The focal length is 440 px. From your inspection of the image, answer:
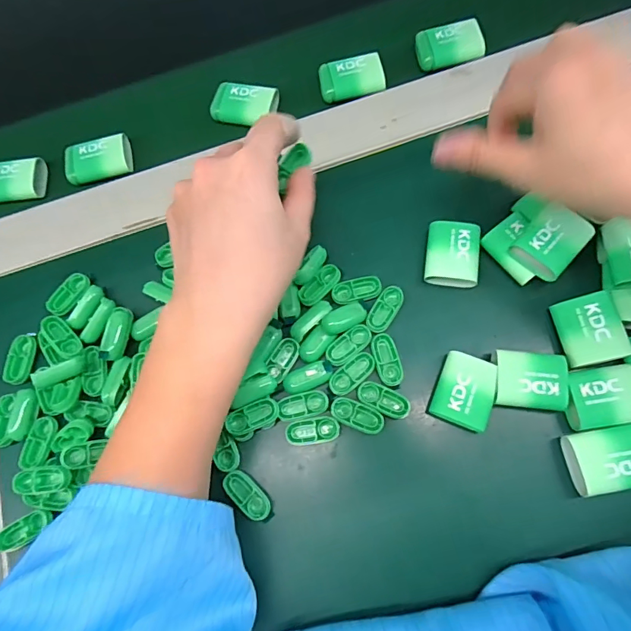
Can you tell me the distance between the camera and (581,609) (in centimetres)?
20.2

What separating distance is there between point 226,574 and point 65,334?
18.8 centimetres

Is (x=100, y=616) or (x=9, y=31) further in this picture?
(x=9, y=31)

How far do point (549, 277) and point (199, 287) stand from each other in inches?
8.45

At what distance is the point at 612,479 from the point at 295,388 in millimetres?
191

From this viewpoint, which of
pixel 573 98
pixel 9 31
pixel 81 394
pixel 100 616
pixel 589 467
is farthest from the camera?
pixel 9 31

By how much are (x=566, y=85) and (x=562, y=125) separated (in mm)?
18

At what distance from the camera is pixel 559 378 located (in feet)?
0.869

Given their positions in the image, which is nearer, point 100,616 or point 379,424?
point 100,616

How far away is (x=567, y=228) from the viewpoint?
0.273 meters

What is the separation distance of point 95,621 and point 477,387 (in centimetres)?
22.7

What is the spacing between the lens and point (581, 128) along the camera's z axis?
0.210 metres

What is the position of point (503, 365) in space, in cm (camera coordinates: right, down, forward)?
(11.6, 3.1, 26.9)

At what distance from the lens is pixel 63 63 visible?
3.599 feet

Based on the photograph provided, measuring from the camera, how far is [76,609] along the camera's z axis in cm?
18.3

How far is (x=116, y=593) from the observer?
18.8cm

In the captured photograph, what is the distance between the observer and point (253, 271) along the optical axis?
0.720 ft

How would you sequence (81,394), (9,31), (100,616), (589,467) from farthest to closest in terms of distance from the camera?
(9,31), (81,394), (589,467), (100,616)

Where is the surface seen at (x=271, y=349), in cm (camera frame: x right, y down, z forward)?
(-3.0, 2.3, 29.1)

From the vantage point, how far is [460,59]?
0.349m

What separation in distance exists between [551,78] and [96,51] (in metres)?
1.270

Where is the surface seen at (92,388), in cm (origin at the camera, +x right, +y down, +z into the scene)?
(-15.2, 5.0, 29.6)

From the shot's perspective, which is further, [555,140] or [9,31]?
[9,31]
